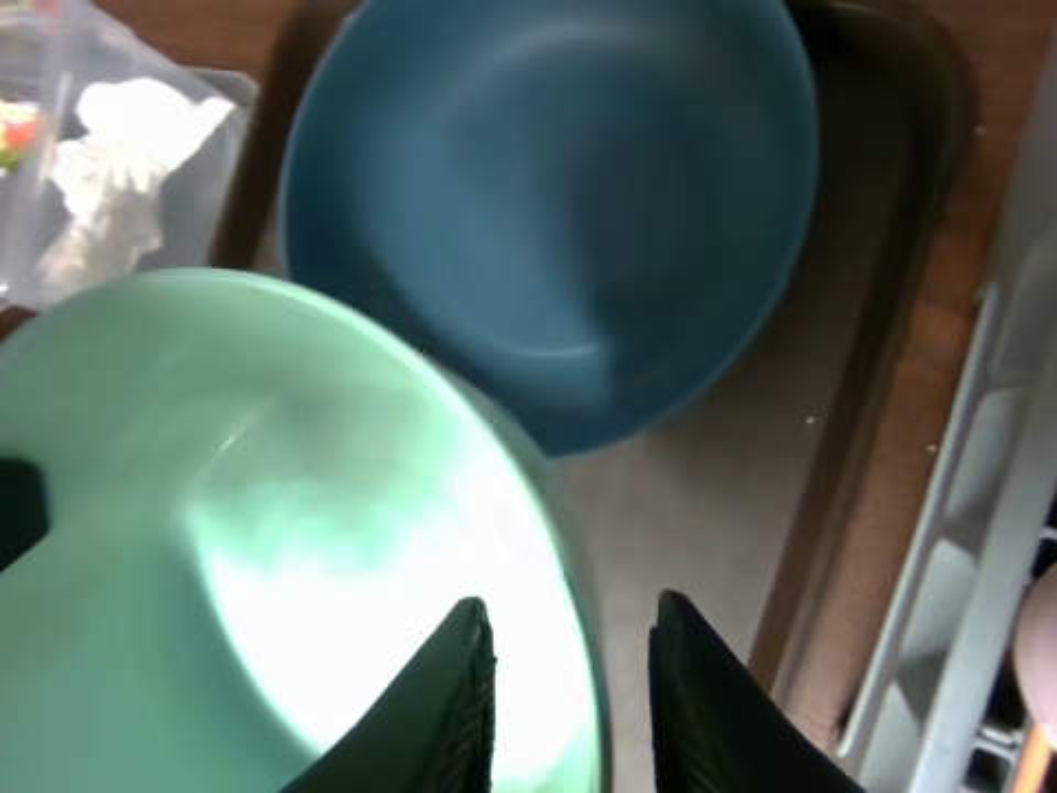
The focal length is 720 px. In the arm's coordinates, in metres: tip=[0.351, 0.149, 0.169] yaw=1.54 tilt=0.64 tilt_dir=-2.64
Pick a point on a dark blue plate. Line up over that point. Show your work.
Dark blue plate: at (551, 179)
Where the gripper would land: (730, 541)
Error right in the image ~ -0.068 m
Error up in the image ~ 0.144 m
Image right, in the arm's axes = (cos(yaw), sin(yaw)) = (cos(1.54), sin(1.54)) = (0.031, 1.000)
Image up, in the arm's axes = (-sin(yaw), cos(yaw)) = (-1.000, 0.031)
Move = error right * image right + error up * image up = -0.068 * (0.031, 1.000) + 0.144 * (-1.000, 0.031) = (-0.146, -0.064) m
Goal = tip + move = (0.351, 0.149) + (-0.146, -0.064) = (0.205, 0.085) m
Length of the move = sqrt((-0.146)**2 + (-0.064)**2) = 0.159 m
Already lined up (within 0.02 m)? 0.159 >= 0.02, so no
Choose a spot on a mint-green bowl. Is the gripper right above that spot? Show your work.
Mint-green bowl: at (302, 494)
Where the gripper would land: (730, 541)
Error right in the image ~ -0.064 m
Error up in the image ~ 0.020 m
Image right, in the arm's axes = (cos(yaw), sin(yaw)) = (cos(1.54), sin(1.54)) = (0.031, 1.000)
Image up, in the arm's axes = (-sin(yaw), cos(yaw)) = (-1.000, 0.031)
Move = error right * image right + error up * image up = -0.064 * (0.031, 1.000) + 0.020 * (-1.000, 0.031) = (-0.022, -0.063) m
Goal = tip + move = (0.351, 0.149) + (-0.022, -0.063) = (0.329, 0.086) m
Length of the move = sqrt((-0.022)**2 + (-0.063)**2) = 0.067 m
Lined up (within 0.02 m)? 0.067 >= 0.02, so no
